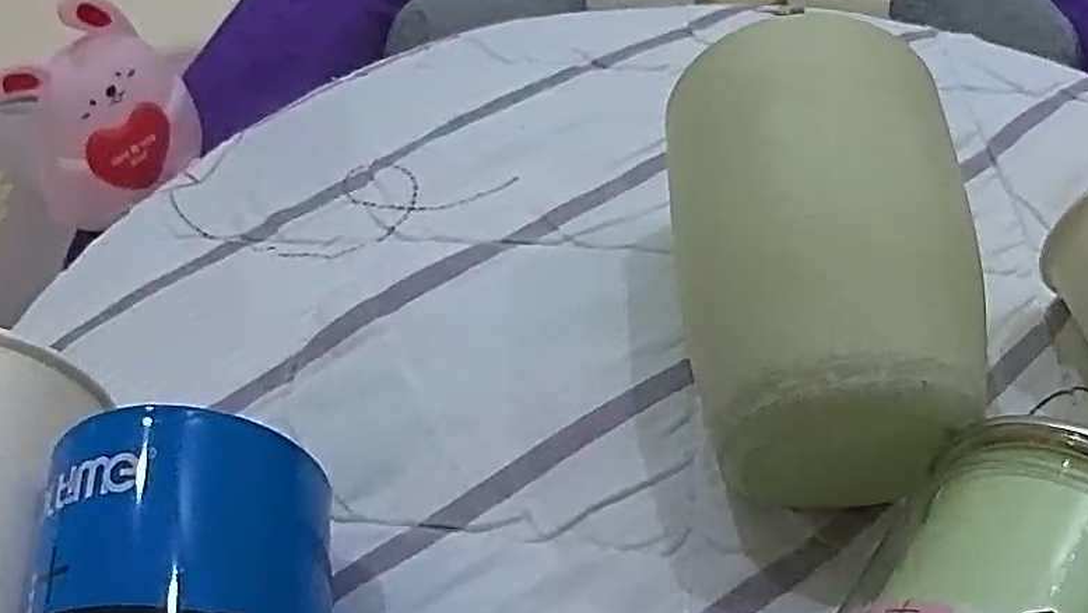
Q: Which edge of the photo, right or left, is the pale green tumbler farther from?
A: left
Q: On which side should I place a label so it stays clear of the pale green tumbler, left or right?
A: left
